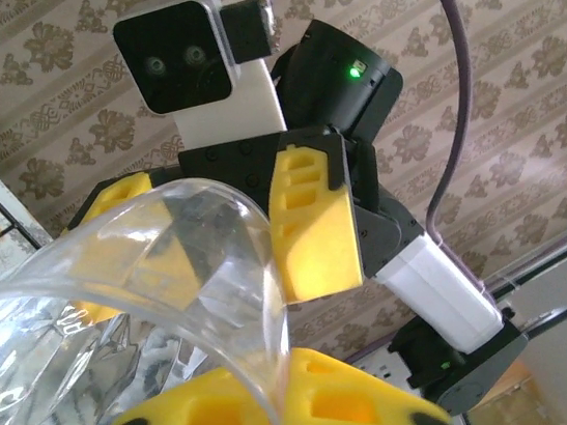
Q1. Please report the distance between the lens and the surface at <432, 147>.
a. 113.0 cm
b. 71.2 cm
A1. b

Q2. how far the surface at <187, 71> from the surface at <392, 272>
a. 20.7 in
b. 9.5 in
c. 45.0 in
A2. b

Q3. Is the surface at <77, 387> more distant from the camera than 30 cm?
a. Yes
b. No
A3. b

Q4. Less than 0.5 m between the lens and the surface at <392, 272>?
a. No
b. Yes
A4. b

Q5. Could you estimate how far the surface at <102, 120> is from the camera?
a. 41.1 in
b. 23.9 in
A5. b

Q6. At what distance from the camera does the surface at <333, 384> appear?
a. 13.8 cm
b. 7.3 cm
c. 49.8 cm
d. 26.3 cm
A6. b

